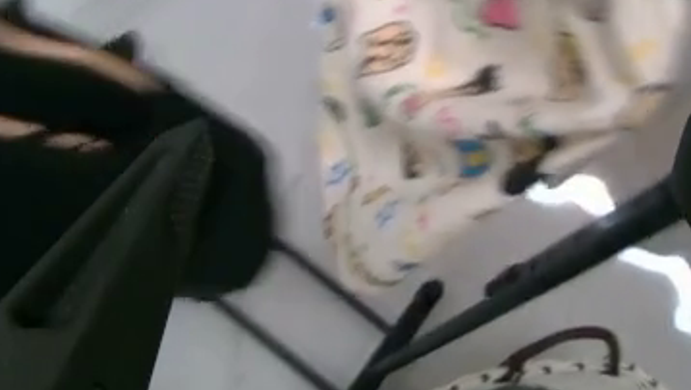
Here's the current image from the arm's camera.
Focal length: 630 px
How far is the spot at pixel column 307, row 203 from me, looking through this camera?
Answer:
44.9 inches
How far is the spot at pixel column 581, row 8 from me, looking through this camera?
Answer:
9.9 inches
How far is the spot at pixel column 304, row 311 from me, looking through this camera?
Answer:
41.9 inches
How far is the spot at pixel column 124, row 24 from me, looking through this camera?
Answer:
46.4 inches
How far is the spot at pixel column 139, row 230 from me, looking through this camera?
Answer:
4.6 inches
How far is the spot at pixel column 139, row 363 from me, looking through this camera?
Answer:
4.9 inches
